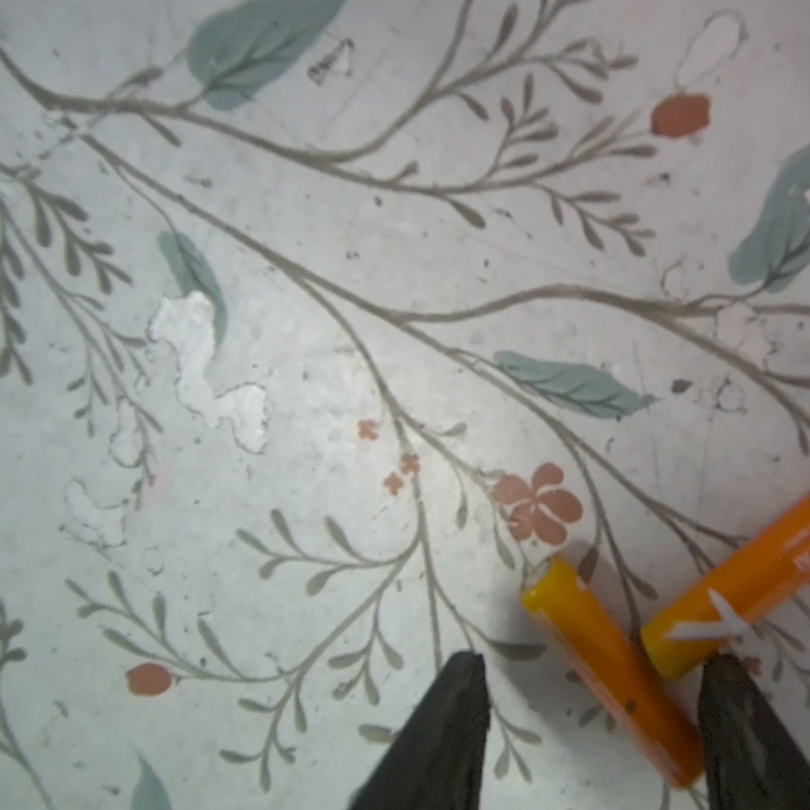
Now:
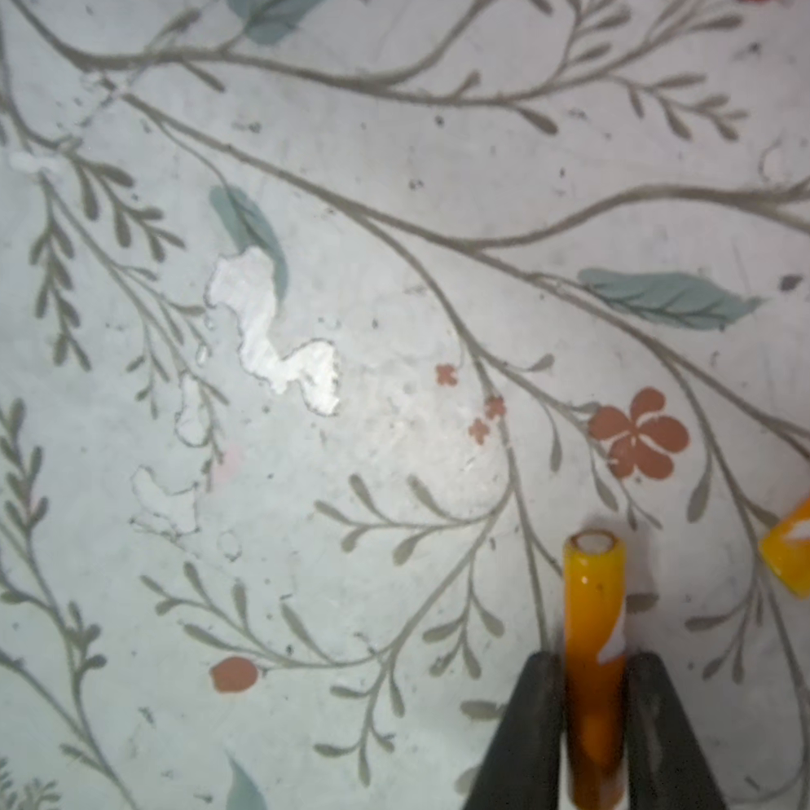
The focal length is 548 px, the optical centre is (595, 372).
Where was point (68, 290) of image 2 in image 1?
[16, 308]
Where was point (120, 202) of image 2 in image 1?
[72, 233]
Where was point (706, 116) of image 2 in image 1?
[617, 231]
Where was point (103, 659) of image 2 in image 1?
[23, 653]
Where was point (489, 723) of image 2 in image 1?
[384, 744]
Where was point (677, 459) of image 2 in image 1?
[570, 529]
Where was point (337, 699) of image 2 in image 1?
[245, 711]
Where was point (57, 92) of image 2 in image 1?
[19, 123]
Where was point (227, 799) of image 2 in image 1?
[133, 793]
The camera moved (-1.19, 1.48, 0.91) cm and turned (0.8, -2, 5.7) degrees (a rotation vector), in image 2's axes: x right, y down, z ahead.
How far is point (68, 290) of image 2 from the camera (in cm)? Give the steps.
Match in image 1: (16, 308)
Lens distortion: small
With the camera's turn undone = (16, 308) rotated by (-0.8, 2, -5.7) degrees = (53, 373)
Shift in y = 373 - 290 = 83 px
Pixels from centre = 373 - 372 = 1 px
Depth = (focal length × move down - pixels from centre × move ahead) / shift = (548 × 1.48 - 1 × 0.91) / 83 = (811.04 - 0.91) / 83 = 810.13 / 83 = 9.8 cm
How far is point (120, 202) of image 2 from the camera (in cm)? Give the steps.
Match in image 1: (72, 233)
Lens distortion: small, but non-square pixels can throw off triangulation
Depth by eye ≈ 9.6 cm
